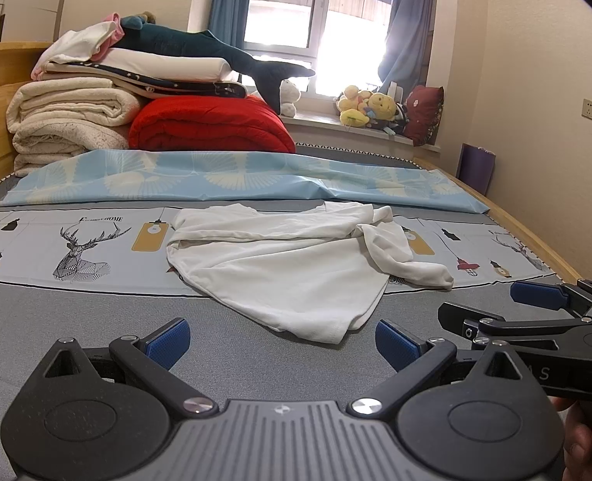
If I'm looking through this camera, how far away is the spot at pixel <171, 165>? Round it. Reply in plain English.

The spot at pixel <171, 165> has a depth from the camera of 84 cm.

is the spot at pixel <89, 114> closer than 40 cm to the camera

No.

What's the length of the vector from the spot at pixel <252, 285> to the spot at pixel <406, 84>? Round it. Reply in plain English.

The real-world distance between the spot at pixel <252, 285> and the spot at pixel <406, 84> is approximately 201 cm.

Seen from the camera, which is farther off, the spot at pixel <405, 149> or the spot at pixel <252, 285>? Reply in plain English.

Between the spot at pixel <405, 149> and the spot at pixel <252, 285>, the object deeper in the scene is the spot at pixel <405, 149>.

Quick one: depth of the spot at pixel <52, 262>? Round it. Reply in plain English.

Along the camera's viewing axis, the spot at pixel <52, 262> is 42 cm out.

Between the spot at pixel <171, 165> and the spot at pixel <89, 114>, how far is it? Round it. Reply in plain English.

The distance from the spot at pixel <89, 114> to the spot at pixel <171, 165> is 40 cm.

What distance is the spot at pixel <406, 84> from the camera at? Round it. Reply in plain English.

Seen from the camera, the spot at pixel <406, 84> lies at a depth of 179 cm.

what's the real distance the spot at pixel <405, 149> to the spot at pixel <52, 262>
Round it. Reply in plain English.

A string stretched from the spot at pixel <405, 149> to the spot at pixel <52, 262> would measure 170 cm.

